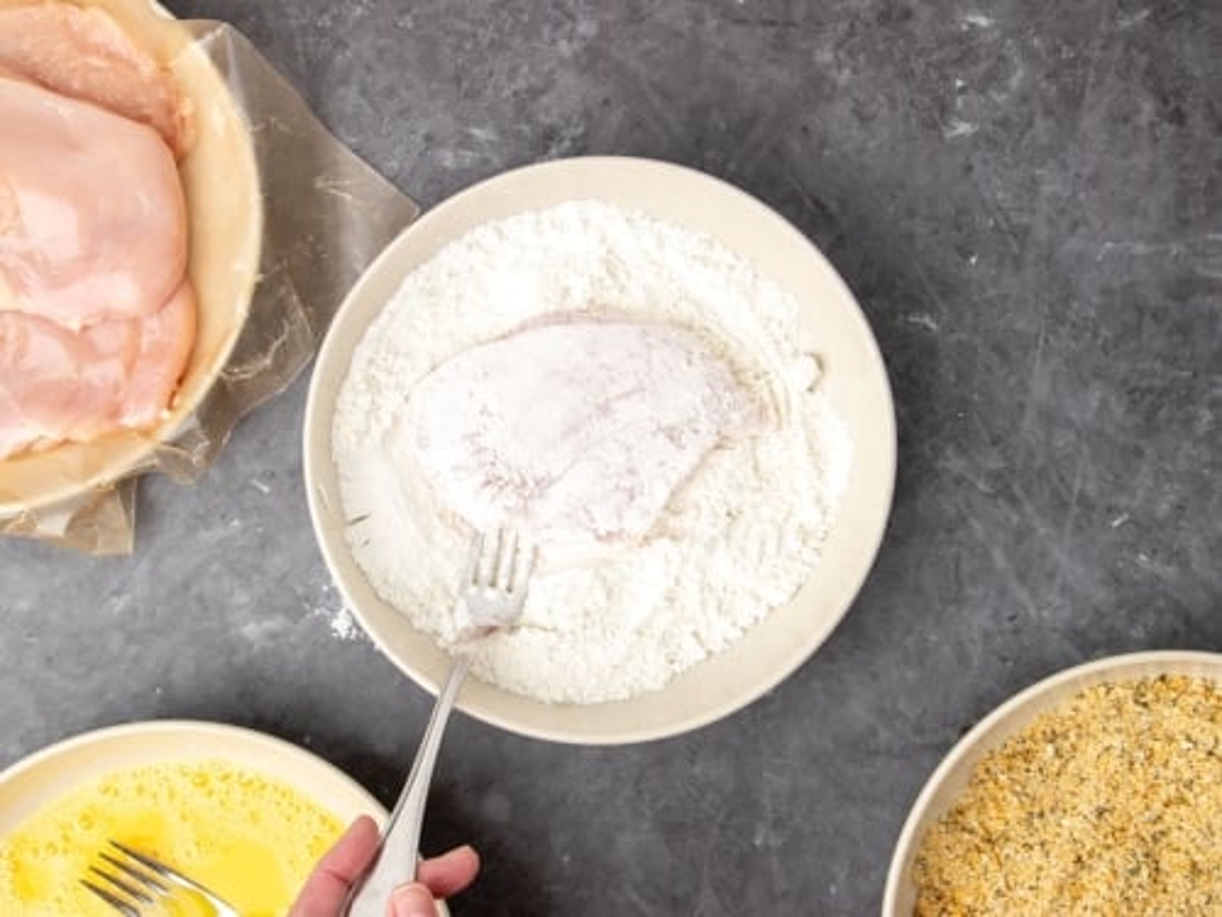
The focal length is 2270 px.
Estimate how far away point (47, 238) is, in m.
0.87
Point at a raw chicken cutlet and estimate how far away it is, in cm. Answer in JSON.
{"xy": [570, 429], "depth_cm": 87.0}
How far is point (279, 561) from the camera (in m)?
0.94
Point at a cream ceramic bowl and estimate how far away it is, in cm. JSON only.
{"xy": [839, 385], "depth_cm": 89.5}
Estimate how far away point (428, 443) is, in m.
0.88
